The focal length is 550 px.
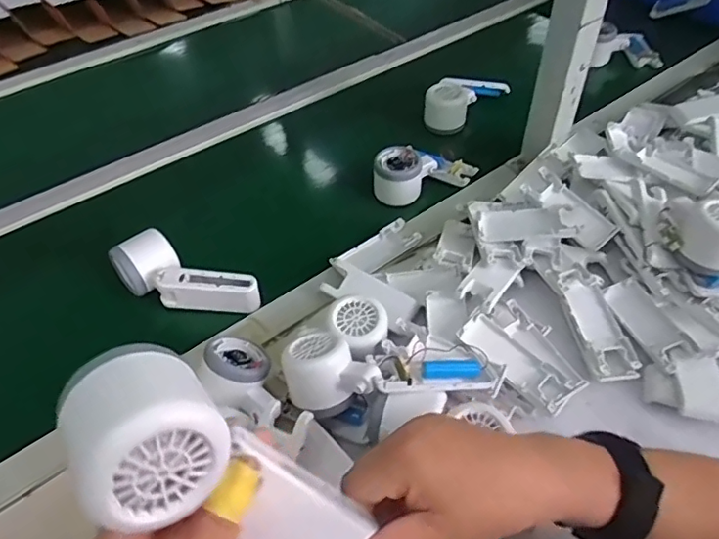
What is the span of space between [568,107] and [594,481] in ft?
1.595

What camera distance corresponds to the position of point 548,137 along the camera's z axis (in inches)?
26.60

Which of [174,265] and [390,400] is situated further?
[174,265]

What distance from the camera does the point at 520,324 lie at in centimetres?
52.7

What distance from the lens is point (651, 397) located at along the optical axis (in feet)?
1.608

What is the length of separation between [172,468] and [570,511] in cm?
21.3

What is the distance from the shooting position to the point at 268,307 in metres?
0.582

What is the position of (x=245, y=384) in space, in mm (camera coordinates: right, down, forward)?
(-97, 97, 467)

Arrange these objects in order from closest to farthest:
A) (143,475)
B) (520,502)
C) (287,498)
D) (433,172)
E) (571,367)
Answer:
(143,475)
(287,498)
(520,502)
(571,367)
(433,172)

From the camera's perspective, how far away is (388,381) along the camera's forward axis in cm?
44.2

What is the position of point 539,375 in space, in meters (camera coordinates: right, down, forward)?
(0.159, 0.093, 0.492)

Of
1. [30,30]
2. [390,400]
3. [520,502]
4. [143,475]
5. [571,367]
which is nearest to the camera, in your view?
[143,475]

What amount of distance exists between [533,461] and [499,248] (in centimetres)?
30.1

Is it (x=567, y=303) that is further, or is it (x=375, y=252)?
(x=375, y=252)

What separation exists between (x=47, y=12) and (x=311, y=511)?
1.030m

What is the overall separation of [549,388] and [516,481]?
0.200 meters

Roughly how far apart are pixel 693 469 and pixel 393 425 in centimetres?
20.5

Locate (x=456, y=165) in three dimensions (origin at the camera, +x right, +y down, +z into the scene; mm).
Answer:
(124, -133, 706)

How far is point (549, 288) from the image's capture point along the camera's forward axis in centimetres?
56.5

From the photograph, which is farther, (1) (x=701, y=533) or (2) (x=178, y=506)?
(1) (x=701, y=533)

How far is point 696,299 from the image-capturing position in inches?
20.79

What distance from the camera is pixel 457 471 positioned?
0.301 m

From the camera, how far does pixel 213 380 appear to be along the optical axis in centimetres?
46.2
